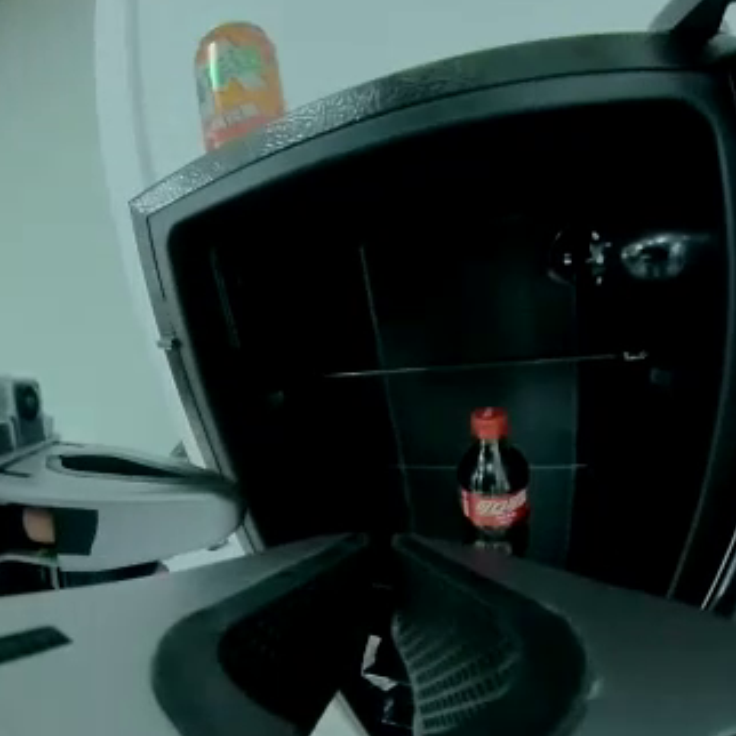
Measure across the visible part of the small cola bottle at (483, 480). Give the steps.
Actual size: about 6.0 cm
Edges: (458, 480), (529, 480)
Apparent size = 529 - 458 = 71 px
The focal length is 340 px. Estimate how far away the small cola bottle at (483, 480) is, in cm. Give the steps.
Depth = focal length * actual size / apparent size = 340 * 6.0 / 71 = 28.7 cm
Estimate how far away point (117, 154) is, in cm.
52.8
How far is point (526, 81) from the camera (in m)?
0.120
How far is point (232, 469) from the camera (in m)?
0.255
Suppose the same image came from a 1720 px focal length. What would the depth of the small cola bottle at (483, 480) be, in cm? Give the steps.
Depth = focal length * actual size / apparent size = 1720 * 6.0 / 71 = 145.4 cm
